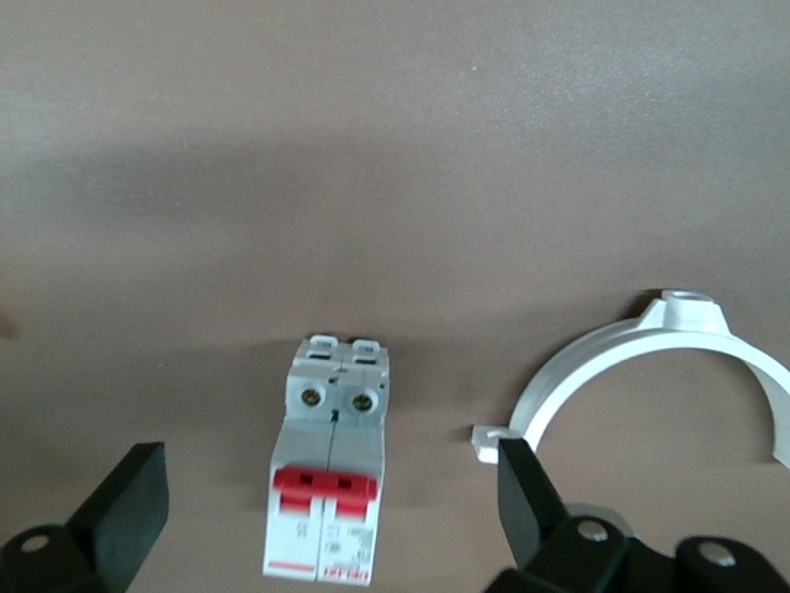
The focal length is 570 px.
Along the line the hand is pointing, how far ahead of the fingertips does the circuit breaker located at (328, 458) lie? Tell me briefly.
0.016 metres or so.
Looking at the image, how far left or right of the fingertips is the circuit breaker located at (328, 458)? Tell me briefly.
About 0.002 metres left, I think.
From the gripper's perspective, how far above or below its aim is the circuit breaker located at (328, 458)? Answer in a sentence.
Move 0.011 metres down.
